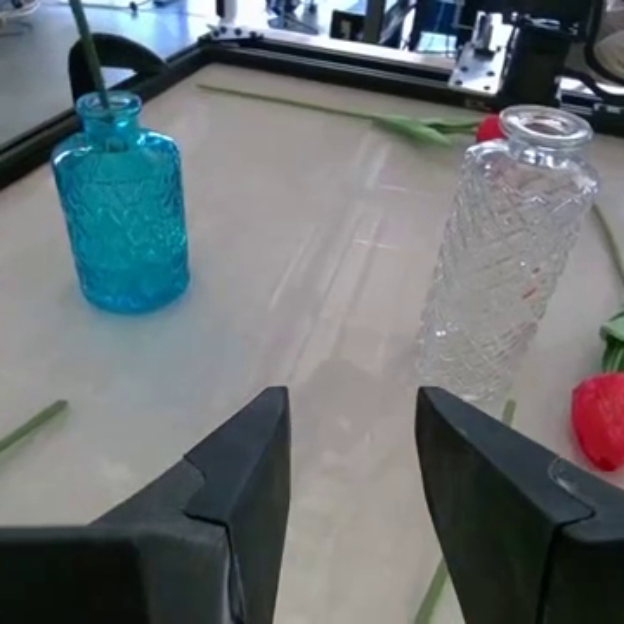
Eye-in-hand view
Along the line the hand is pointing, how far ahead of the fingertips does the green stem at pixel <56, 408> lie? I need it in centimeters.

about 13.4 centimetres

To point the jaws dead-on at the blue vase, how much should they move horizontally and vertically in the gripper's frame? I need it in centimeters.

left by 10.0 centimetres; up by 3.4 centimetres

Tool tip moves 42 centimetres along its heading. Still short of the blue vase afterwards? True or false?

false

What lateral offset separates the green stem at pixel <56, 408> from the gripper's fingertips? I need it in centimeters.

left by 12.5 centimetres

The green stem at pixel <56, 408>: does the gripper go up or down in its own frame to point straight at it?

down

